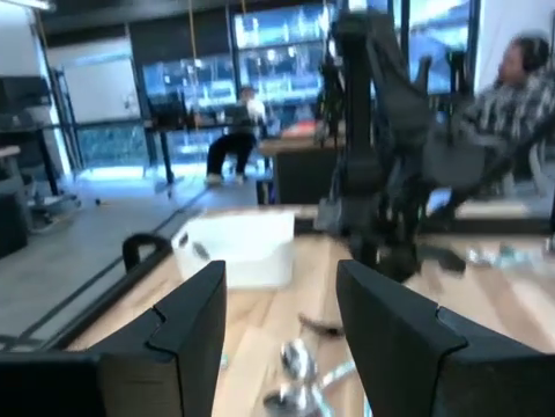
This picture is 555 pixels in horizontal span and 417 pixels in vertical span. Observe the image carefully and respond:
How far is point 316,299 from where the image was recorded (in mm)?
556

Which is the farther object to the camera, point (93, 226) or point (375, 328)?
point (93, 226)

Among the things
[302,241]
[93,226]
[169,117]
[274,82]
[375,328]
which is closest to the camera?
[375,328]

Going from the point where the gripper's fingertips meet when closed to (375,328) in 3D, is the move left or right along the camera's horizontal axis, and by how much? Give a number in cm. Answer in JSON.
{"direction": "right", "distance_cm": 2.0}

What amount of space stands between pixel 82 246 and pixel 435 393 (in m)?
3.37

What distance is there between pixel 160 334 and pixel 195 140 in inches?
185.82

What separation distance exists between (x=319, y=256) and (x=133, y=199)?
12.828ft

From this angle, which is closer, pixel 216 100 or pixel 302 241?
pixel 302 241

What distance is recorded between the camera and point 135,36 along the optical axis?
4.49 metres

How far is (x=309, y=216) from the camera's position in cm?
87.3

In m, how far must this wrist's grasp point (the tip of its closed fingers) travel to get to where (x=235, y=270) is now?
0.48

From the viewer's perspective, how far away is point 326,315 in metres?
0.52

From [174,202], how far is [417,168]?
148.03 inches

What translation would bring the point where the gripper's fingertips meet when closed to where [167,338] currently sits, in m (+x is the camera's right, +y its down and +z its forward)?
(-0.020, 0.001, -0.049)

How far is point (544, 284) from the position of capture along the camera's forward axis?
1.827 feet

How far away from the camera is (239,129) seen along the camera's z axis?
4028 mm

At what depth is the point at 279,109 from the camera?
445.8 cm

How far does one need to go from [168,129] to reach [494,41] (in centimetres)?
348.3

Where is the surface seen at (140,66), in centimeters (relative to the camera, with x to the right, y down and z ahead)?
(-171.1, -176.6, 455.1)

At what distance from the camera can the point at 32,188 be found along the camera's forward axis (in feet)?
12.21

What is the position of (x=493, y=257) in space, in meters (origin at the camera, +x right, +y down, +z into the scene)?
(0.350, 0.080, 0.636)

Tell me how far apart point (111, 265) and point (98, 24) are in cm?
345.3

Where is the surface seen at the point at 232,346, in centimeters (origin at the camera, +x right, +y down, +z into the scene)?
(-5.6, 17.2, 46.0)

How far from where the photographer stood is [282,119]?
4.48 metres

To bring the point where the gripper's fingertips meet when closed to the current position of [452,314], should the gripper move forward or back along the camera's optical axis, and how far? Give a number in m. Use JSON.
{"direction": "back", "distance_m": 0.035}

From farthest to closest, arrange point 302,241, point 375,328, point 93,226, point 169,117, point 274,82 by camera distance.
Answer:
point 274,82 > point 169,117 > point 93,226 > point 302,241 > point 375,328

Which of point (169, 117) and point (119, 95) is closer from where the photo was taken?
point (169, 117)
